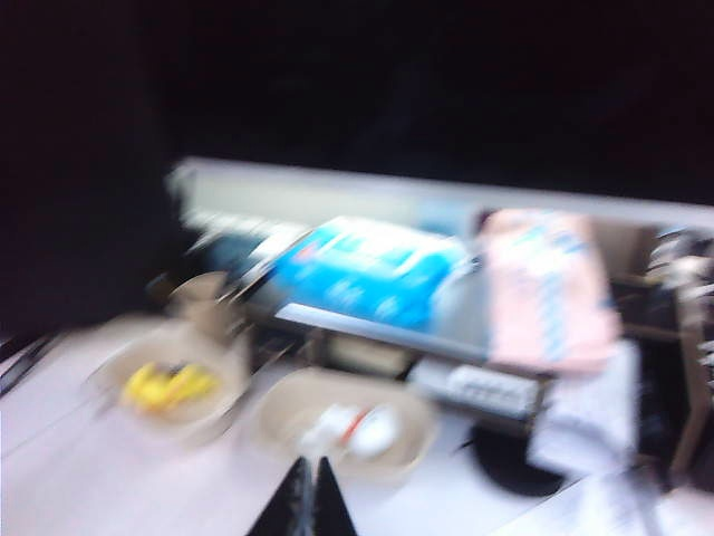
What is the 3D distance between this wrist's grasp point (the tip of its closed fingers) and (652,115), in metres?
0.409

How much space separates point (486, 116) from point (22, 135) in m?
0.507

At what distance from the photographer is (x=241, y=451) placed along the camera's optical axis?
556mm

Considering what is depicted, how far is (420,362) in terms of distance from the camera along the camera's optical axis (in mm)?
574

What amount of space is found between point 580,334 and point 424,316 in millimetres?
151

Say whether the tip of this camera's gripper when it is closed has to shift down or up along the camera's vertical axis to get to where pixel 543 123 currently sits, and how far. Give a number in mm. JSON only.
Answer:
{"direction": "up", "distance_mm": 158}

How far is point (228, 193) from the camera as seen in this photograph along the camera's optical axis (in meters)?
0.863

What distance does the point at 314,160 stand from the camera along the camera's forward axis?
0.547 metres

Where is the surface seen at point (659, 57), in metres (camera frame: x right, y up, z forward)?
(0.217, 0.153, 0.372)

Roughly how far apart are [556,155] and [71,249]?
0.582m

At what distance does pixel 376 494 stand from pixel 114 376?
34.2cm

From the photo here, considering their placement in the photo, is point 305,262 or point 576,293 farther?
point 305,262

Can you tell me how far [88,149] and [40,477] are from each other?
0.364m

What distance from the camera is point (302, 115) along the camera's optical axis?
525 mm

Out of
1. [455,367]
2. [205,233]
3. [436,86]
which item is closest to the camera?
[436,86]

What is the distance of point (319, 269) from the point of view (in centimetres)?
57.0

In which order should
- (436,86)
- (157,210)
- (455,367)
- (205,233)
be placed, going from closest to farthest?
(436,86)
(455,367)
(157,210)
(205,233)

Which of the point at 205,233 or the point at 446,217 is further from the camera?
the point at 205,233

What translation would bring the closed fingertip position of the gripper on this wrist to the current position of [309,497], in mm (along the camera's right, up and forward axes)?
(0, -3, -8)

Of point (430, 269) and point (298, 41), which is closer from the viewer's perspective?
point (298, 41)

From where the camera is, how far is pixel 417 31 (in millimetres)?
434

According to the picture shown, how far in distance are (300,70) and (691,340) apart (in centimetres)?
46.7

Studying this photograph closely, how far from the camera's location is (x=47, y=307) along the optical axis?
2.243ft

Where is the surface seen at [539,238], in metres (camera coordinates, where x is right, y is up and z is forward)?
(0.187, 0.030, 0.540)

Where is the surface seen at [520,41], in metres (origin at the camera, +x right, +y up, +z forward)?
(0.125, 0.178, 0.405)

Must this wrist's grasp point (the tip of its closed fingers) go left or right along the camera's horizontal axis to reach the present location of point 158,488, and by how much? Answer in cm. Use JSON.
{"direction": "left", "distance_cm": 20.0}

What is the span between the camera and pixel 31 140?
57.6cm
